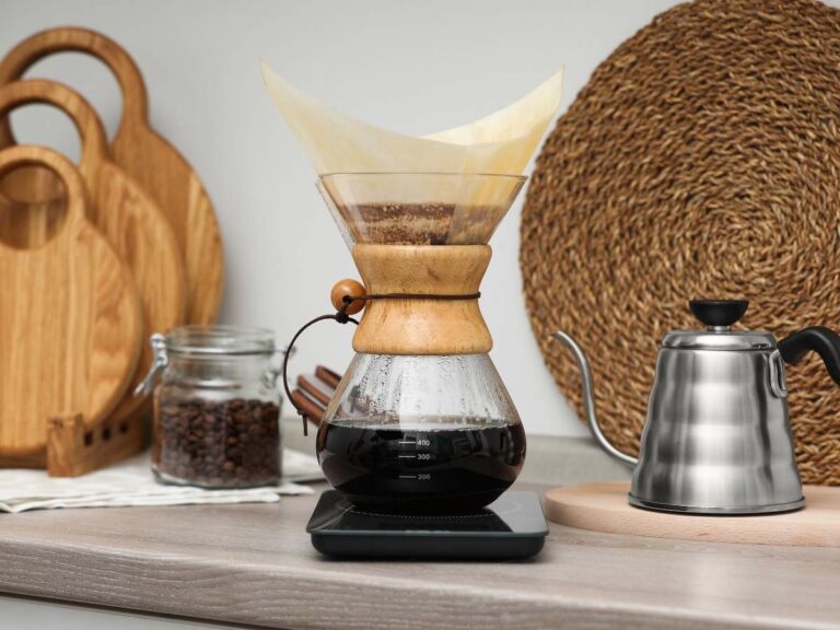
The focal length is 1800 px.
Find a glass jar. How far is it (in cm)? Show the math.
Location: (217, 408)
Endpoints: (212, 326), (220, 487)
Size in the image = √((220 - 212)² + (487 - 326)²) = 161 px
Physical size ≈ 11.9 cm
Depth = focal length · physical size / size in the image = 1800 · 11.9 / 161 = 133.0 cm
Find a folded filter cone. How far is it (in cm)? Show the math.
Location: (417, 167)
Endpoints: (312, 163), (522, 170)
Size in the image = √((522 - 312)² + (170 - 163)²) = 210 px
Physical size ≈ 12.8 cm
Depth = focal length · physical size / size in the image = 1800 · 12.8 / 210 = 109.7 cm
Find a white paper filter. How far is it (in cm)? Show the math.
Location: (411, 151)
Endpoints: (293, 131), (540, 138)
Size in the image = √((540 - 293)² + (138 - 131)²) = 247 px
Physical size ≈ 15.2 cm
Depth = focal length · physical size / size in the image = 1800 · 15.2 / 247 = 110.8 cm
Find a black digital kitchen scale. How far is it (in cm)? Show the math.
Location: (431, 532)
Endpoints: (306, 529), (547, 529)
Size in the image = 547 - 306 = 241 px
Physical size ≈ 14.1 cm
Depth = focal length · physical size / size in the image = 1800 · 14.1 / 241 = 105.3 cm
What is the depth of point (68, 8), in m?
1.611
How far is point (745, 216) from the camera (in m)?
1.297
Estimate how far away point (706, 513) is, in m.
1.134
